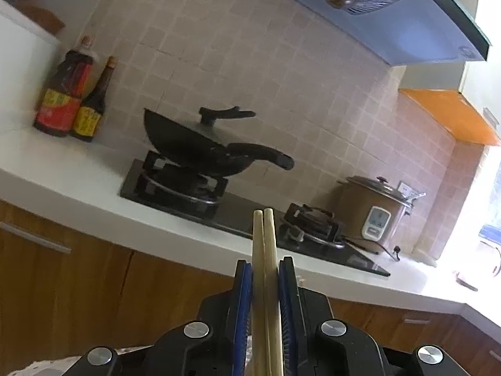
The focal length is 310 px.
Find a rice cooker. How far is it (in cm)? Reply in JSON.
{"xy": [369, 208], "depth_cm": 108.0}
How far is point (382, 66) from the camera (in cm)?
123.0
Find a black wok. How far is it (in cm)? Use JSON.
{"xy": [197, 148], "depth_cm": 67.0}
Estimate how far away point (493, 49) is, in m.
1.001
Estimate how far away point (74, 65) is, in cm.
69.9
